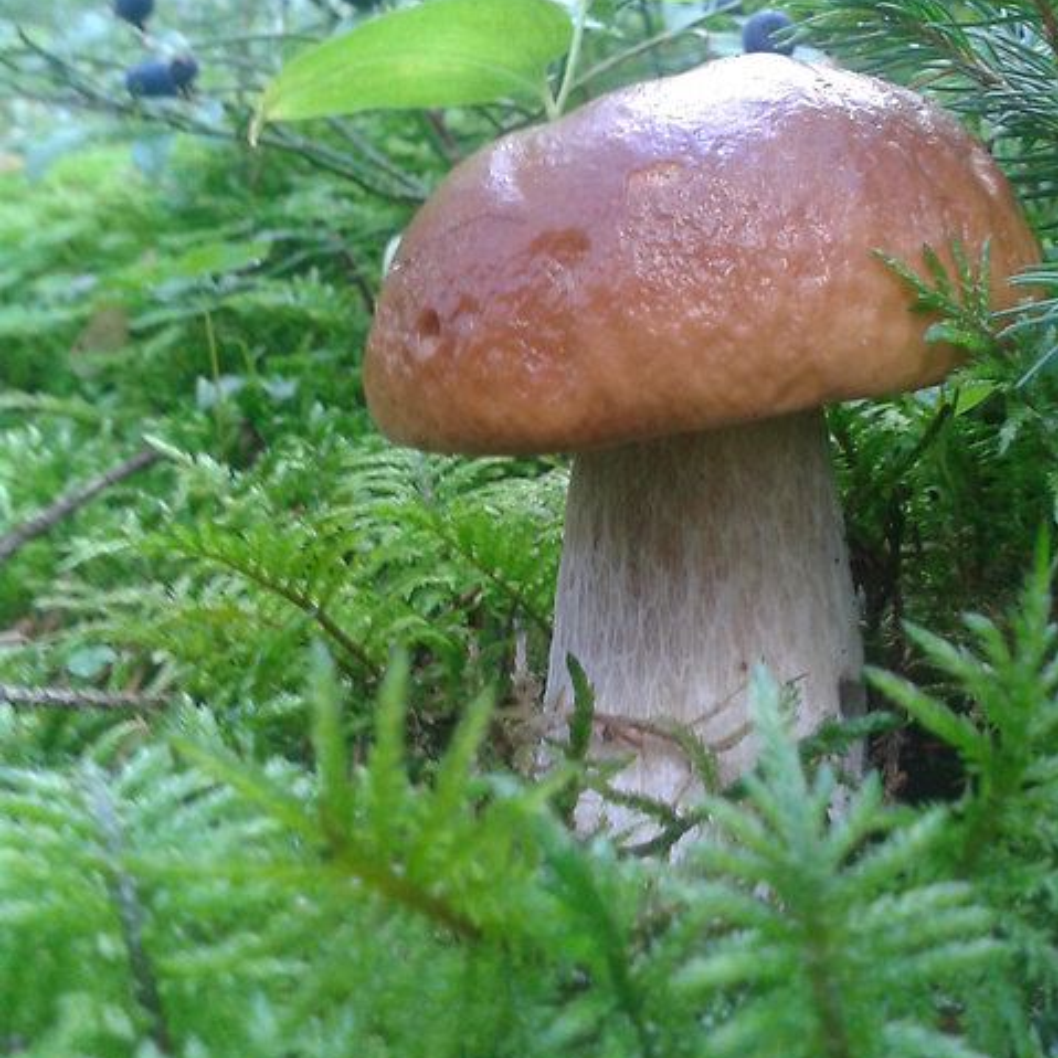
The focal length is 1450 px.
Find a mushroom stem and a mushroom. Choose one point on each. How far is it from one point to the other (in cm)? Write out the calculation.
Mushroom stem: pixel (701, 595), depth ≈ 21.8 cm
Mushroom: pixel (690, 372), depth ≈ 17.7 cm
Difference across the image ≈ 3.4 cm
Depth difference = 21.8 - 17.7 = 4.1 cm
Total distance = sqrt(difference across the image^2 + depth difference^2) = sqrt(3.4^2 + 4.1^2) = 5.3 cm
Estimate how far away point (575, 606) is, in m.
0.225
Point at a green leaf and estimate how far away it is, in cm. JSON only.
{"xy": [425, 58], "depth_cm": 21.2}
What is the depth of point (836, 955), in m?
0.128
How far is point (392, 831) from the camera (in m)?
0.137
